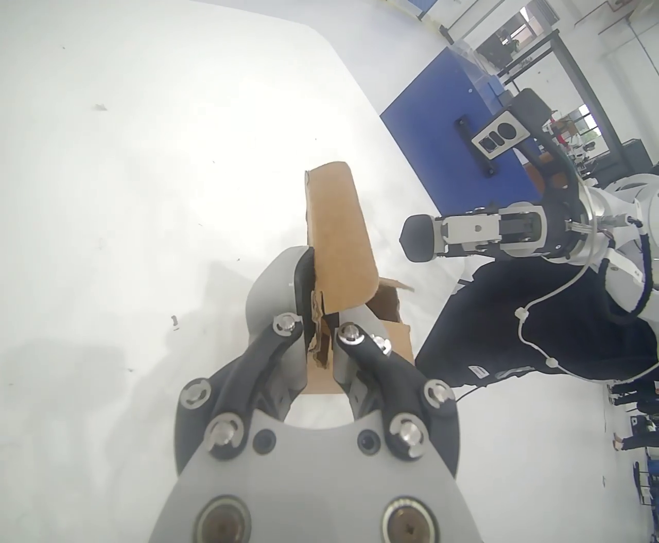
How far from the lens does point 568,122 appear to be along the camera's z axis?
363.6 centimetres

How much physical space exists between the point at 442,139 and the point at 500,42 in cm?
664.8

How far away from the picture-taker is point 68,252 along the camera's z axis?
0.17 m

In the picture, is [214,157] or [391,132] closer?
[214,157]

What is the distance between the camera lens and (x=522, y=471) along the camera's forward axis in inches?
61.42

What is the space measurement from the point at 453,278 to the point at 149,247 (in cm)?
48.2

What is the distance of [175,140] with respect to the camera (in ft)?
0.80

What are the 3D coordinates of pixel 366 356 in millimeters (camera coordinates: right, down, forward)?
(16, 29, 86)

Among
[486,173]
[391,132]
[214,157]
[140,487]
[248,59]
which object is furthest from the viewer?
[391,132]

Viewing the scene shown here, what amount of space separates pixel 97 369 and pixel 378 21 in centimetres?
420.3

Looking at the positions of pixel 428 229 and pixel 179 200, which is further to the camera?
pixel 428 229

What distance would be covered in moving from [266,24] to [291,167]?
29.7cm

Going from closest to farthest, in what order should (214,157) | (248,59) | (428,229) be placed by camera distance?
(214,157), (428,229), (248,59)

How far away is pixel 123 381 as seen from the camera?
6.46 inches

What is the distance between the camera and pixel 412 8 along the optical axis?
11.784 ft

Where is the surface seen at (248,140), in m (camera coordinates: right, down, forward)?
(-0.087, -0.161, 0.297)

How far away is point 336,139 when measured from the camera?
1.307 feet

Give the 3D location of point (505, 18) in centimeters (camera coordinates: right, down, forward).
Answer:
(333.7, -455.6, 389.1)

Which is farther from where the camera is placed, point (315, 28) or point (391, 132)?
point (315, 28)

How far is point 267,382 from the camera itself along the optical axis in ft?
0.25

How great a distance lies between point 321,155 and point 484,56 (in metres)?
6.97

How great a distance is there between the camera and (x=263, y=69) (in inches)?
13.95

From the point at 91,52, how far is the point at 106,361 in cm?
30.1
